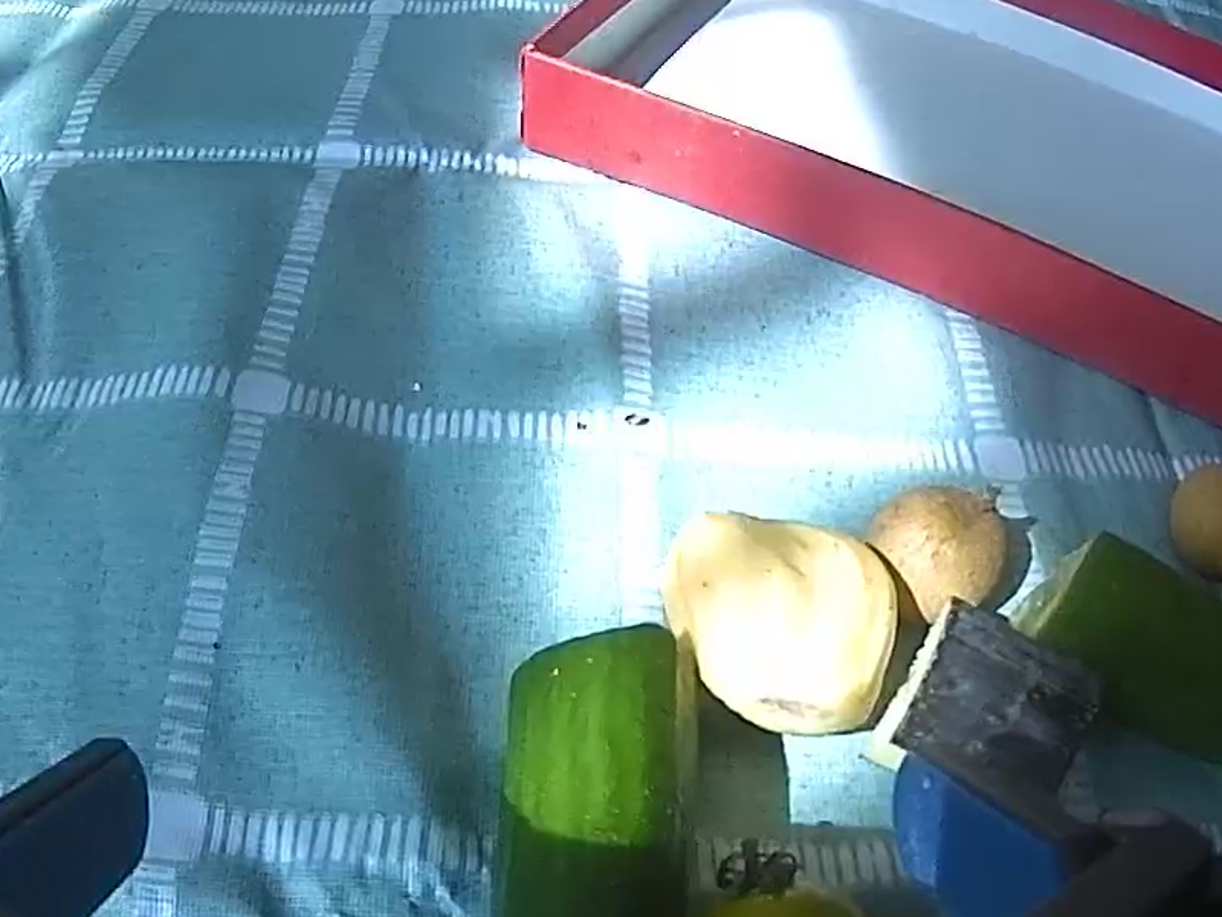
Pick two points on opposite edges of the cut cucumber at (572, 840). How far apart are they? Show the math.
Actual size ≈ 3.0 cm
Edges: (495, 840), (686, 840)
Size in the image = 686 - 495 = 191 px
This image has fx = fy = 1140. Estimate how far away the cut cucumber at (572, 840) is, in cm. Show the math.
Distance = focal length * actual size / size in the image = 1140 * 3.0 / 191 = 17.9 cm
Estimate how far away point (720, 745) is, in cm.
21.2
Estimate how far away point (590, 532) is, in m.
0.244
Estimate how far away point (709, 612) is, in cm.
20.5
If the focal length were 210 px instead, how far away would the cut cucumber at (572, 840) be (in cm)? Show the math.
Distance = focal length * actual size / size in the image = 210 * 3.0 / 191 = 3.3 cm
